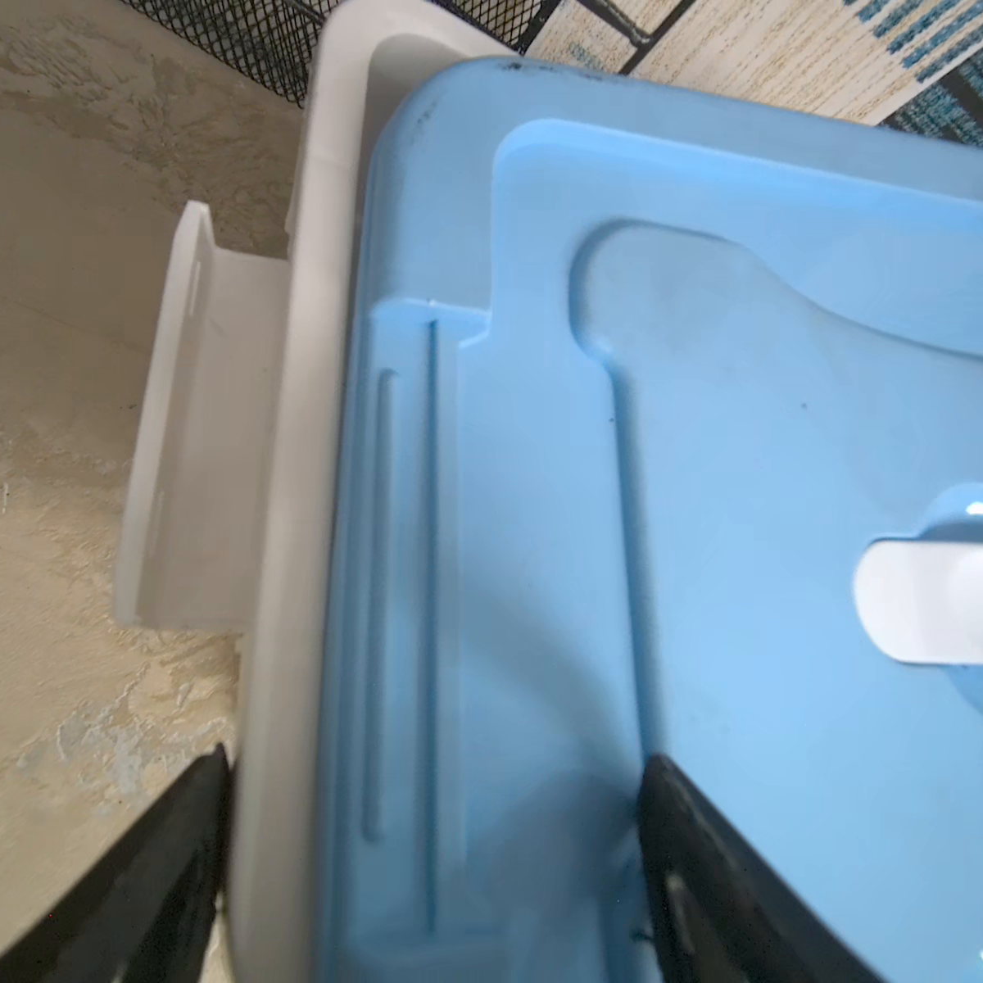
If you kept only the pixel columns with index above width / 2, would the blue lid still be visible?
yes

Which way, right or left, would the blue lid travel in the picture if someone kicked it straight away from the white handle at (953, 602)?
left

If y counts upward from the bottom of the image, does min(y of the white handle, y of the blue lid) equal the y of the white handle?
yes

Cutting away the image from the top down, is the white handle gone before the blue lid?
no

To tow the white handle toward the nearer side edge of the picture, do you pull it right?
yes

